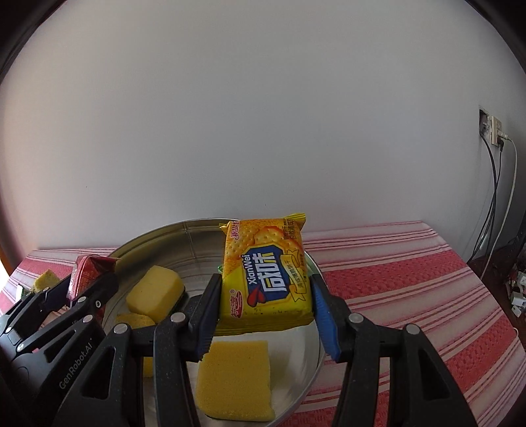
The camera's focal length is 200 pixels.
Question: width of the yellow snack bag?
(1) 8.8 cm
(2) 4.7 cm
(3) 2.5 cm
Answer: (2) 4.7 cm

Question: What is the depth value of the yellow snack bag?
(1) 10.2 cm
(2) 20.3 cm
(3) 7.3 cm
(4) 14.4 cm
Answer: (1) 10.2 cm

